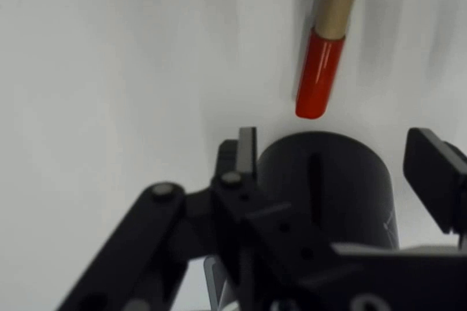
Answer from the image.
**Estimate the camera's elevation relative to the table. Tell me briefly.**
The camera is at 19.1 centimetres.

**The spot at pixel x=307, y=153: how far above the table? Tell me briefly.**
Its height is 1.9 centimetres.

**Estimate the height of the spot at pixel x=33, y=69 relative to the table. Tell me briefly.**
It's 0.0 centimetres up.

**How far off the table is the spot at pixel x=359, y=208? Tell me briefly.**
Its height is 5.1 centimetres.

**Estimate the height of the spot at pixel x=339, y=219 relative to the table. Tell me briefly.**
It's 6.2 centimetres up.

